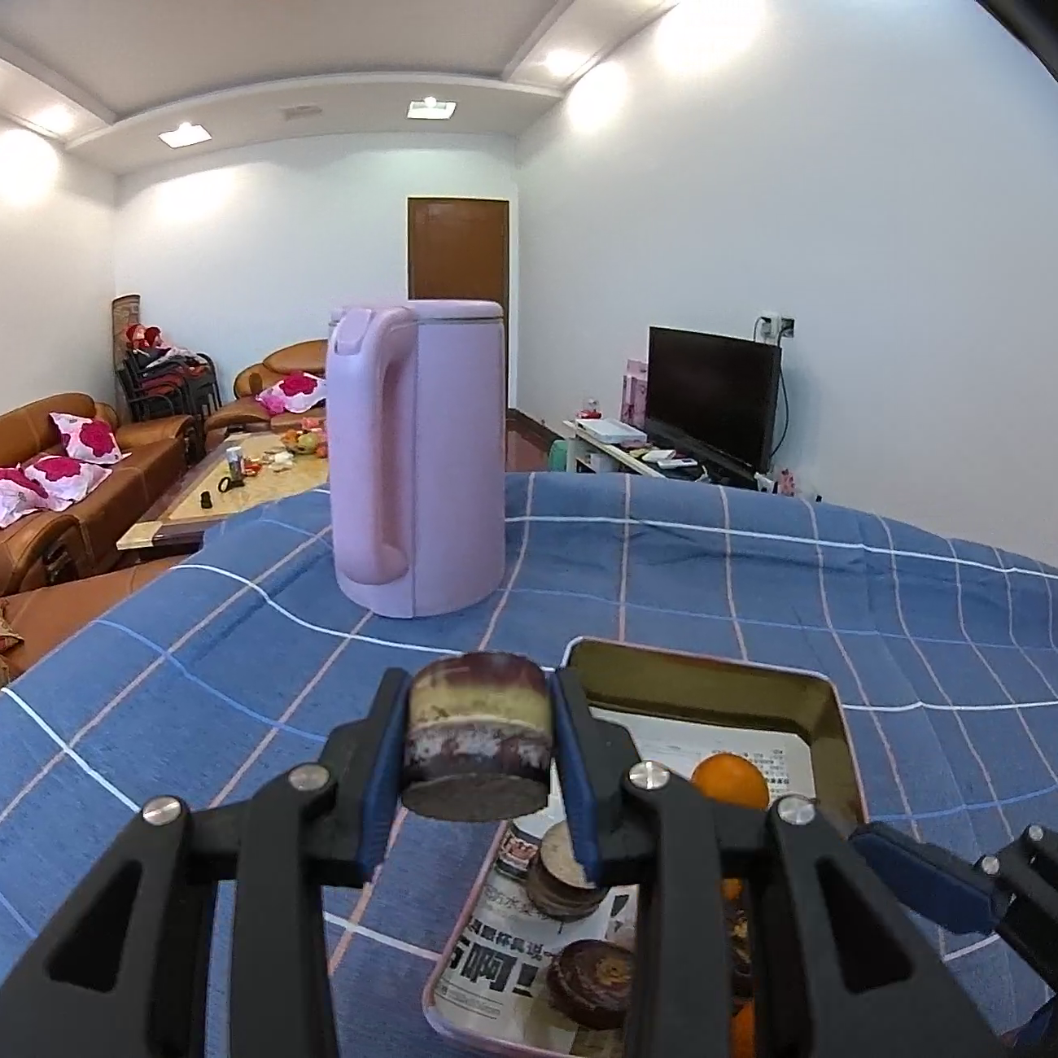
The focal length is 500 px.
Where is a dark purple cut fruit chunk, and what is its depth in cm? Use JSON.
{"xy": [478, 745], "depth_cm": 9.1}
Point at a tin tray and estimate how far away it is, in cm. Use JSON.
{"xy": [832, 717], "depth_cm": 19.5}
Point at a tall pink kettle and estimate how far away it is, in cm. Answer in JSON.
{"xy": [417, 456], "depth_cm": 30.3}
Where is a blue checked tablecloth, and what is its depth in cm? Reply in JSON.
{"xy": [738, 570], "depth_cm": 37.6}
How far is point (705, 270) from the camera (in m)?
1.704
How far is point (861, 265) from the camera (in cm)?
97.0
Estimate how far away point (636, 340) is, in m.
2.354
